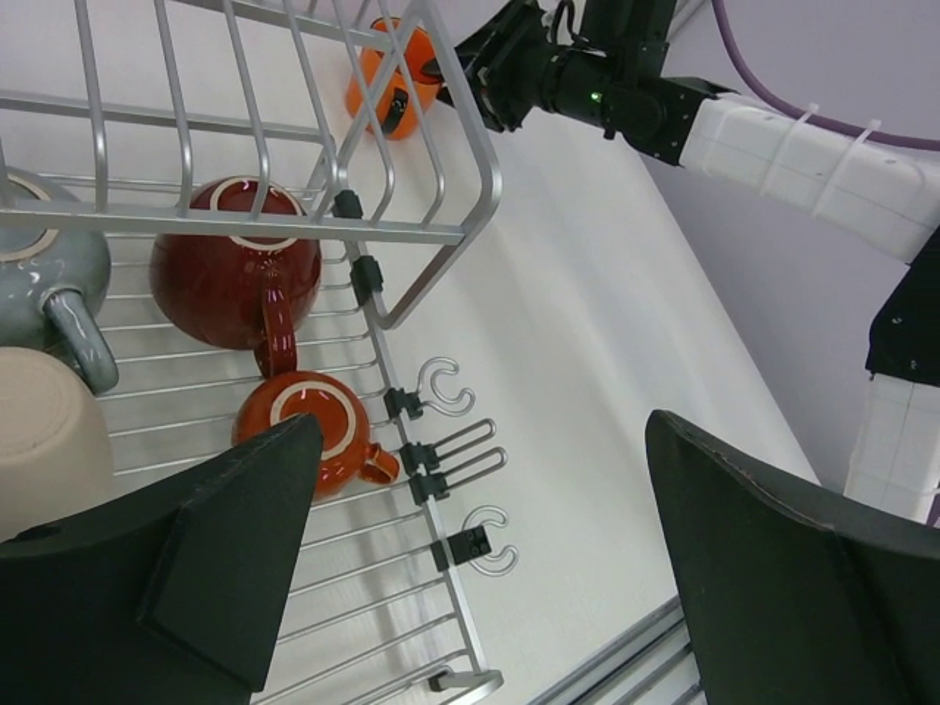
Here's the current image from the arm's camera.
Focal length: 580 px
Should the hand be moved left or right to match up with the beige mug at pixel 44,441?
left
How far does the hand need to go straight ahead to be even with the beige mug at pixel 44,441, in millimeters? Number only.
36
